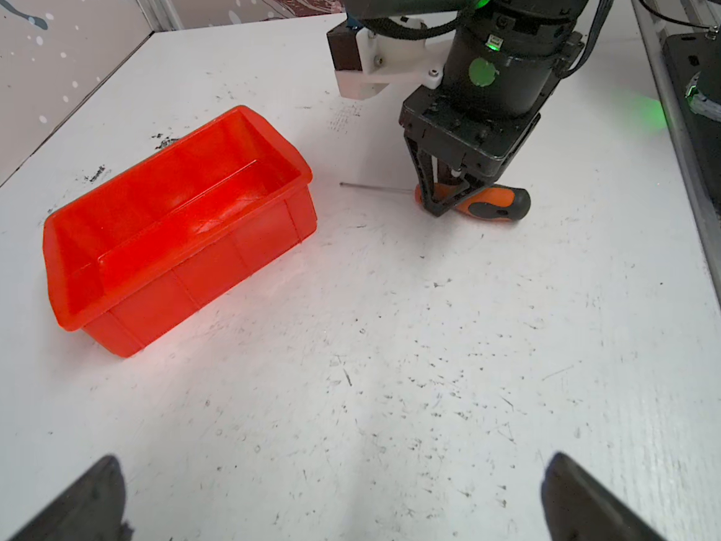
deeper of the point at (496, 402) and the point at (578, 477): point at (496, 402)
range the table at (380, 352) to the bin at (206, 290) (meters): 0.14
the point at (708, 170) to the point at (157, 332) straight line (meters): 0.40
